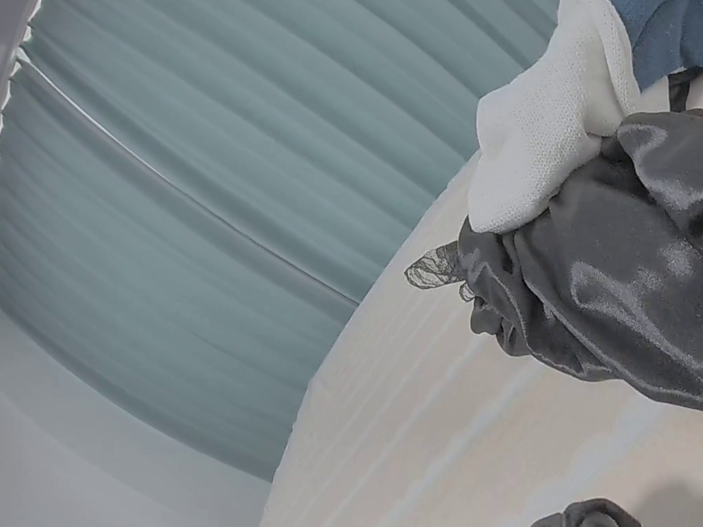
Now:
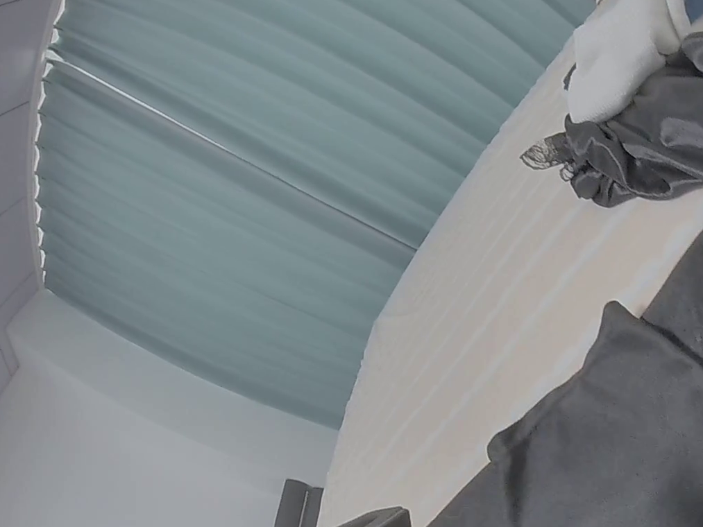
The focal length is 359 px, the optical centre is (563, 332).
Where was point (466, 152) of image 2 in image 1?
[416, 205]
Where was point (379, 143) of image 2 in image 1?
[326, 190]
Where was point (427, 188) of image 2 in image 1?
[374, 240]
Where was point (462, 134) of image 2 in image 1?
[413, 187]
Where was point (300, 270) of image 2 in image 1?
[238, 316]
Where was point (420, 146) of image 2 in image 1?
[368, 196]
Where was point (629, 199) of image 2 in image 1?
[533, 359]
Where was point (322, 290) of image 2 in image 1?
[260, 340]
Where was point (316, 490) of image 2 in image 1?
out of view
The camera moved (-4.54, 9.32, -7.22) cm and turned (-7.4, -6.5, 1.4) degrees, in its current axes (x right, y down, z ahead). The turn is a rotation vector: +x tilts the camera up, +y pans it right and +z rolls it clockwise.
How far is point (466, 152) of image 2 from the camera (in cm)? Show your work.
Same point in image 1: (416, 205)
Lens distortion: too large to triangulate
Depth ≈ 143.2 cm
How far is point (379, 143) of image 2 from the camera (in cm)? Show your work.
Same point in image 1: (326, 190)
Lens distortion: too large to triangulate
Depth ≈ 132.0 cm
